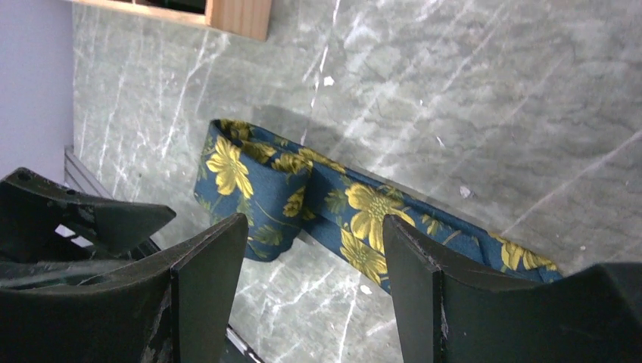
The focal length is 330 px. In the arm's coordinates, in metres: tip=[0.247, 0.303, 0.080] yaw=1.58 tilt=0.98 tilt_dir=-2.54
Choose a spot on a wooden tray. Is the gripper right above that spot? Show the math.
Wooden tray: at (239, 17)
Where the gripper would land: (378, 203)
Gap right in the picture ≈ -0.101 m
Gap up in the picture ≈ 0.123 m
Picture right, in the arm's axes = (cos(yaw), sin(yaw)) = (cos(1.58), sin(1.58)) = (-0.009, 1.000)
Picture up, in the arm's axes = (-sin(yaw), cos(yaw)) = (-1.000, -0.009)
Move = gap right × picture right + gap up × picture up = -0.101 × (-0.009, 1.000) + 0.123 × (-1.000, -0.009) = (-0.122, -0.102) m
Target = tip + move = (0.247, 0.303) + (-0.122, -0.102) = (0.125, 0.201) m
Length of the move = √((-0.122)² + (-0.102)²) = 0.159 m
Lined up (within 0.02 m)? 0.159 ≥ 0.02, so no
